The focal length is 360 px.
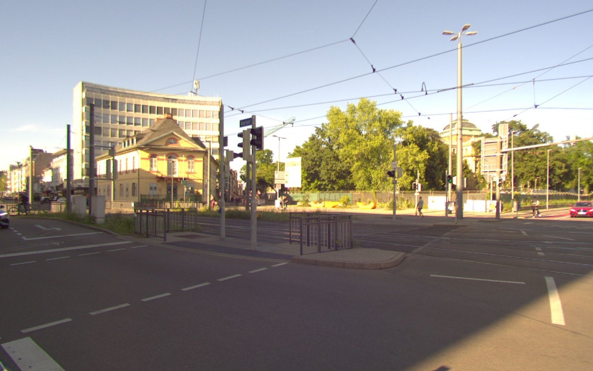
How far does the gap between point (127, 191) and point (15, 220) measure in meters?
39.7

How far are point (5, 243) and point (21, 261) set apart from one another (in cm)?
388

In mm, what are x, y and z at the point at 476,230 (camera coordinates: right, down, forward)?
(7840, 1917, 15753)

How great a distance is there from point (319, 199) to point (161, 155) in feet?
91.1

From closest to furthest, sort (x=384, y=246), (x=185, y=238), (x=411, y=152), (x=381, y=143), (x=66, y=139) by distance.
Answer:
(x=384, y=246) → (x=185, y=238) → (x=66, y=139) → (x=411, y=152) → (x=381, y=143)

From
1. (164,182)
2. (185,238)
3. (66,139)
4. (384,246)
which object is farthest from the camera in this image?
(164,182)

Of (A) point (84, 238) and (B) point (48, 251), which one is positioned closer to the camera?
(B) point (48, 251)

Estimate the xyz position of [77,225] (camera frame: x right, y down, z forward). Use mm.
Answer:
(-10033, 1795, 16510)

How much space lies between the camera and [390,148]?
76.2m

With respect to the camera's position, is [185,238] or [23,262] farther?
[185,238]

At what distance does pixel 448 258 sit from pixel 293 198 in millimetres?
63763

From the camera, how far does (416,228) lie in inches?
662

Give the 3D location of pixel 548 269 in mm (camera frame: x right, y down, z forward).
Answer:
(5095, 1645, 7299)

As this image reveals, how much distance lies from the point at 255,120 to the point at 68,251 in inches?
227

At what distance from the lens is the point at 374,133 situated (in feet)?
244

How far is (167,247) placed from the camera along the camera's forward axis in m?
9.62

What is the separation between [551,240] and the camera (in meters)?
12.2

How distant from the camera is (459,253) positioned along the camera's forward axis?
9.19m

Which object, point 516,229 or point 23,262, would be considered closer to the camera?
point 23,262

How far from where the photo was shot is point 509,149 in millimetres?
27254

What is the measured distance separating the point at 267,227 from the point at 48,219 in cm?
1345

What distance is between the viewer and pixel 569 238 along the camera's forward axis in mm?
12790

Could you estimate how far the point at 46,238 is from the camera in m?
11.8
